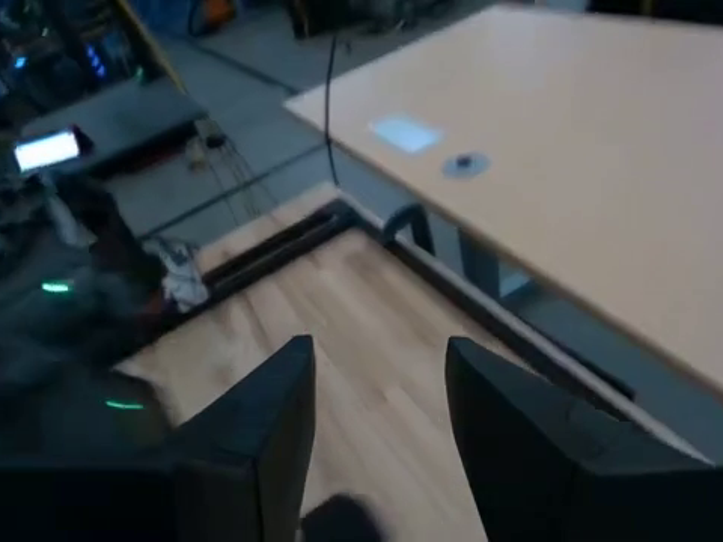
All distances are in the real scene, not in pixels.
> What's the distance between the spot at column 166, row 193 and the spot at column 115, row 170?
226.4 cm
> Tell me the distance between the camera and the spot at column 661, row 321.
55.3 cm
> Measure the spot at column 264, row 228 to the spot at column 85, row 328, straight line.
70.5 cm
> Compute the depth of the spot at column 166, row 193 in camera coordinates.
323.2 cm
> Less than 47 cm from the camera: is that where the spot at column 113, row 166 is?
no
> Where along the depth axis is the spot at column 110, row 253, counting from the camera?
48.1 cm
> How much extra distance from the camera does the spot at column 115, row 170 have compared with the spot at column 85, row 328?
86.4 cm
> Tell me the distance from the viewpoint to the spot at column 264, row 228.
94.2 cm
